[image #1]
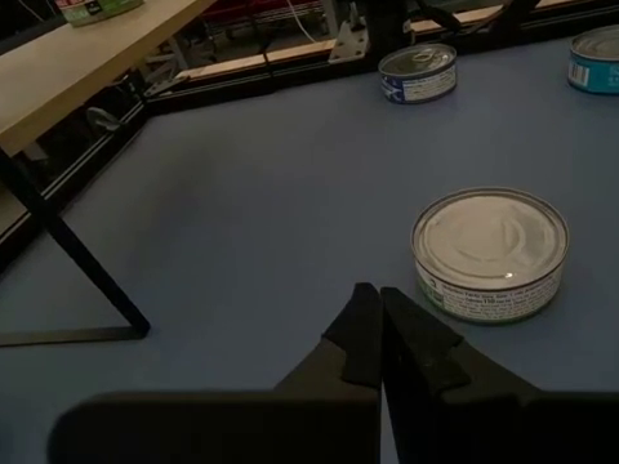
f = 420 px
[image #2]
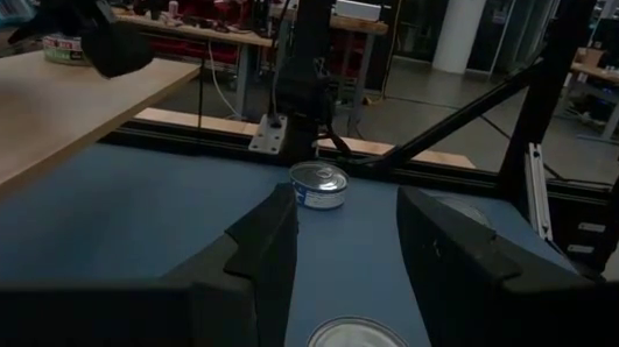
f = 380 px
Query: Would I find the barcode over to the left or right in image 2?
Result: Left
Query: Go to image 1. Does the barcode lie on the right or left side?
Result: Right
